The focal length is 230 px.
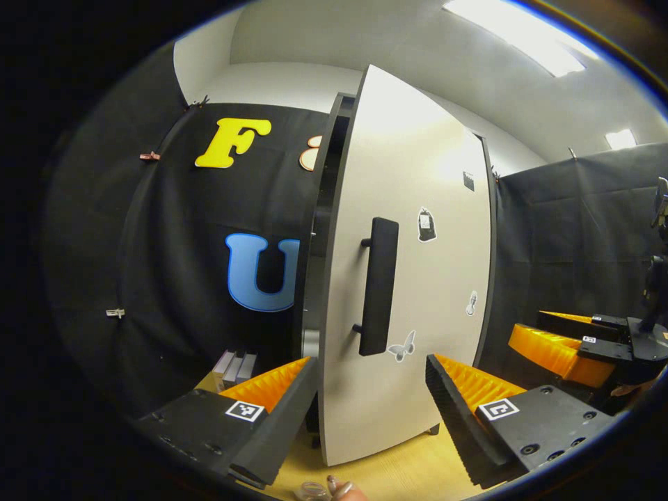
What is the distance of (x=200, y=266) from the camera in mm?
736

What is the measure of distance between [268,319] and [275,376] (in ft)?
2.343

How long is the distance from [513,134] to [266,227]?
6.583 feet

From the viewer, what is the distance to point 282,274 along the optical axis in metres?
0.792

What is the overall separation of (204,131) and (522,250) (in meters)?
1.783

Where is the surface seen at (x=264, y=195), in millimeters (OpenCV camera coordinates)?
(-277, -240, 824)

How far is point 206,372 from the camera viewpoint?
27.44 inches

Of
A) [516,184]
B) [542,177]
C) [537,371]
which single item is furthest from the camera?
[516,184]

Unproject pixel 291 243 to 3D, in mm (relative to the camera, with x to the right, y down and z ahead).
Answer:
(-159, -28, 813)

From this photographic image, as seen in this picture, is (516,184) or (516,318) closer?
(516,318)

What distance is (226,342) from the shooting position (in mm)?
727

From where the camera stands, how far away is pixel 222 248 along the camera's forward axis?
2.497 ft

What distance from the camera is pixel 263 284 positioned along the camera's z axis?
776 millimetres

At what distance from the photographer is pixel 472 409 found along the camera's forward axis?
6.0 centimetres

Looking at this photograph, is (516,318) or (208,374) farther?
(516,318)

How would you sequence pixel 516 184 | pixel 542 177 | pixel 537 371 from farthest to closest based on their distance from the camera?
1. pixel 516 184
2. pixel 542 177
3. pixel 537 371

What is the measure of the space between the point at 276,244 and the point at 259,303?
250mm

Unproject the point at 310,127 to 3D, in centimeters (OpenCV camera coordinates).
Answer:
(-13.9, -67.8, 93.6)

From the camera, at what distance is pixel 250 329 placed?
29.49 inches

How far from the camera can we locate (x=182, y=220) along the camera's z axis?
73.2cm

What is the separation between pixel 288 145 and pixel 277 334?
886mm

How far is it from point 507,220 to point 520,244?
0.182 meters

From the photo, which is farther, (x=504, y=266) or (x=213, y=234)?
(x=504, y=266)
